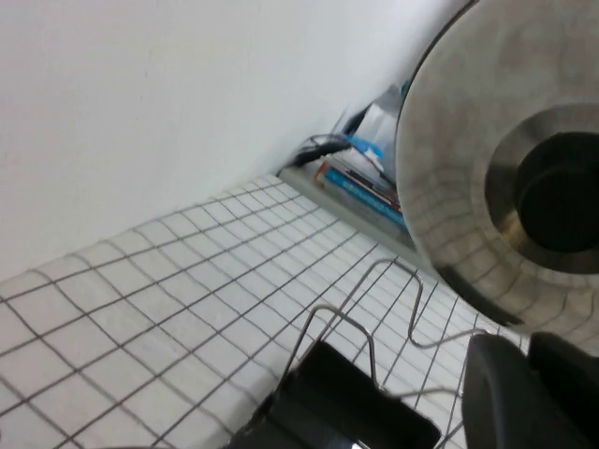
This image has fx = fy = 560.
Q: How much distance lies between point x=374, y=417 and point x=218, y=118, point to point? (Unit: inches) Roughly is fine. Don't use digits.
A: Thirteen inches.
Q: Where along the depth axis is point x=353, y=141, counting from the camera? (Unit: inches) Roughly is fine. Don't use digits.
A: Forty-five inches.
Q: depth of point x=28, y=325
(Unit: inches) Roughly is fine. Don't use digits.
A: Sixteen inches.
